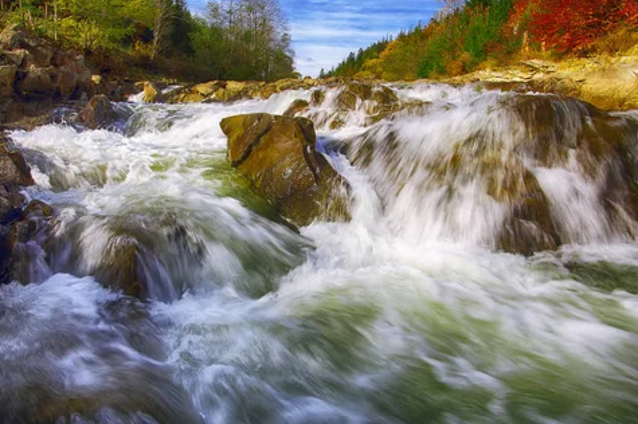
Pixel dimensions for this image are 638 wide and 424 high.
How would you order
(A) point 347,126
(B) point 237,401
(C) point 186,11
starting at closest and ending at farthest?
(B) point 237,401
(A) point 347,126
(C) point 186,11

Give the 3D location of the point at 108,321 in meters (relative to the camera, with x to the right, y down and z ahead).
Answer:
(-1.90, 0.98, 3.63)

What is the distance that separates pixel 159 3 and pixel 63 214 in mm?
31406

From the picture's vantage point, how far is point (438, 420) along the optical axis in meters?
2.89

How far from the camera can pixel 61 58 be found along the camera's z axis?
14783 mm

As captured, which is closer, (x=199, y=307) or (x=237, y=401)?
(x=237, y=401)

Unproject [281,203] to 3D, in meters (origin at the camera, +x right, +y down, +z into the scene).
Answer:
(-0.60, -0.15, 6.36)

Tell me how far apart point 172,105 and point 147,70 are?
16.0 meters

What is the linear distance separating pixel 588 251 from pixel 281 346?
14.2ft

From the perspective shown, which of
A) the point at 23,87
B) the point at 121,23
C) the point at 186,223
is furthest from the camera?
the point at 121,23

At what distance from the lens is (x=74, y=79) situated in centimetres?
1410

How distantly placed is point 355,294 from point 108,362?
252cm

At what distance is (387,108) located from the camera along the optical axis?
32.6 ft

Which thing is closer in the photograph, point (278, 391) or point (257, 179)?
point (278, 391)

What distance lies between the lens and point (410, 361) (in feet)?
11.6

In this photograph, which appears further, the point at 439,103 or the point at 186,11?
the point at 186,11

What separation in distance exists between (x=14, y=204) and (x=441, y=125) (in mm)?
6408

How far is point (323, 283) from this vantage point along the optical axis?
15.9ft

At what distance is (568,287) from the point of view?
15.2ft

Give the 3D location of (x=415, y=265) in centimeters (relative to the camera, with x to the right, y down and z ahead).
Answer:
(126, 68, 522)

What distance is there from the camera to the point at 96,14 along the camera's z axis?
77.6ft

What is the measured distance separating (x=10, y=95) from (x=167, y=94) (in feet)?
27.8

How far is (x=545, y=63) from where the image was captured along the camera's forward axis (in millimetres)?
15770
